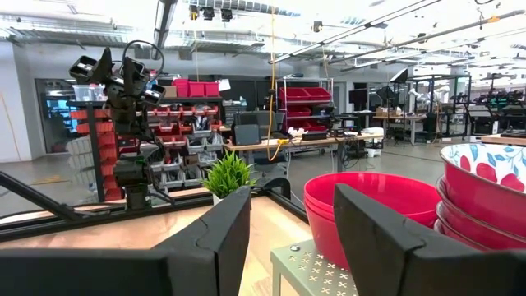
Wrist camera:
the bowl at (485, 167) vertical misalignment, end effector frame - down by 2.4 cm
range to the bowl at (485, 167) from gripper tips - 17.1 cm
